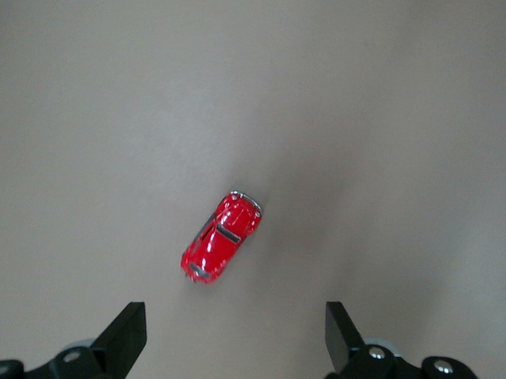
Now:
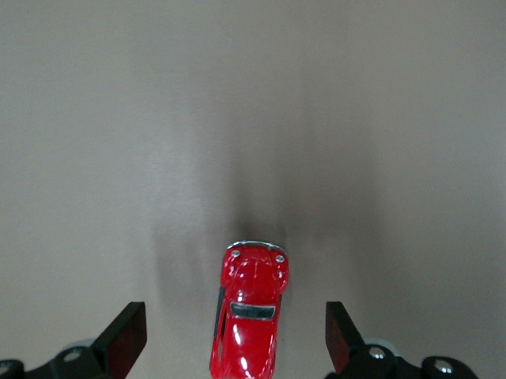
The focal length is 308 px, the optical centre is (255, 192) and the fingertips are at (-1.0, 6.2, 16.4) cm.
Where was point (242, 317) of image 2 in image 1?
[220, 233]
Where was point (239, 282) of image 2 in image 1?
[227, 214]
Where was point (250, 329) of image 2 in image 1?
[220, 243]
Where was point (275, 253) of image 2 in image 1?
[256, 210]
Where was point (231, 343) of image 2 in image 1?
[205, 246]
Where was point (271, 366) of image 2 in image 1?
[219, 272]
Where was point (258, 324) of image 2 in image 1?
[227, 242]
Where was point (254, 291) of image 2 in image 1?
[233, 224]
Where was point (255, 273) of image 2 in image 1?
[239, 215]
